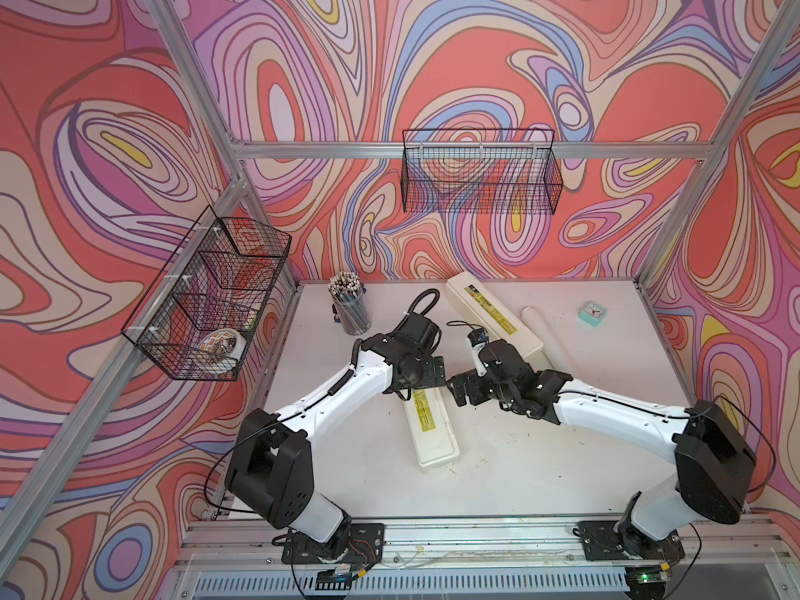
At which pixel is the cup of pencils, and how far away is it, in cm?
(348, 290), 95.6 cm
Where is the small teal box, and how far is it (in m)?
(592, 313), 1.112 m
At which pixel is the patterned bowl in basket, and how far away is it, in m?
(229, 342), 0.740 m
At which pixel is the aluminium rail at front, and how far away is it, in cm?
(209, 547), 76.2 cm
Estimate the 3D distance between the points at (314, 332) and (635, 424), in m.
0.930
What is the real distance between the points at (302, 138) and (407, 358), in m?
0.658
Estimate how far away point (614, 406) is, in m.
0.524
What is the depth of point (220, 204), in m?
0.869
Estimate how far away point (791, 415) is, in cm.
71.5
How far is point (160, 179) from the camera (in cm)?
70.6
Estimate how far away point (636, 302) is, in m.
1.183
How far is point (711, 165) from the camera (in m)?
0.926
